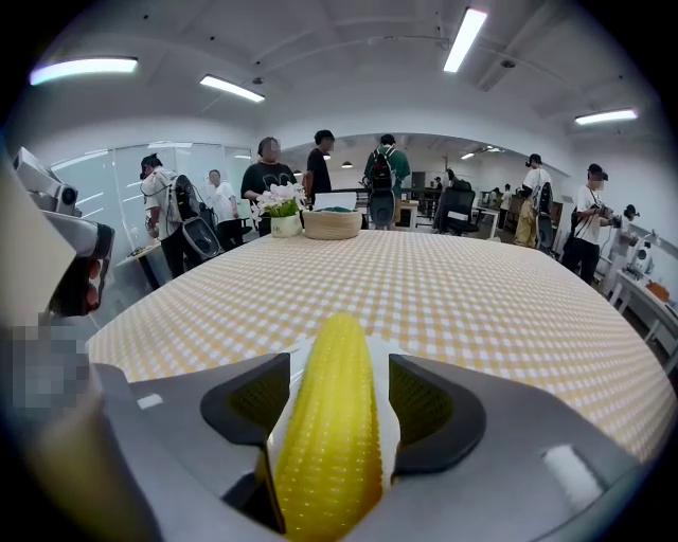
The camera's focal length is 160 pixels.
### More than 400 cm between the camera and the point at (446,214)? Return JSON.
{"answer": false}

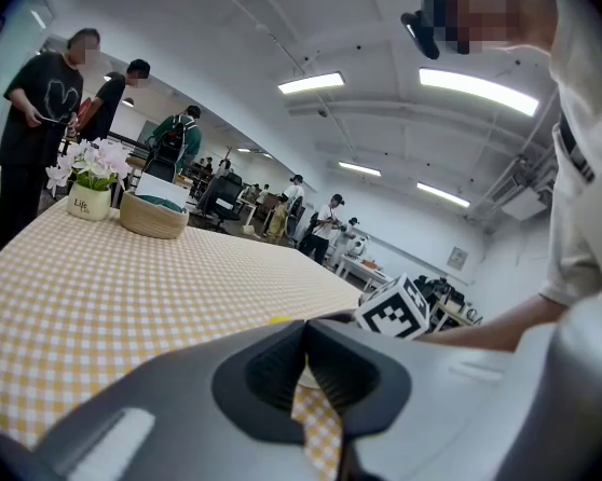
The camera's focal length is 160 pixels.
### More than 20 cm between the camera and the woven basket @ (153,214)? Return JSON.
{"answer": true}

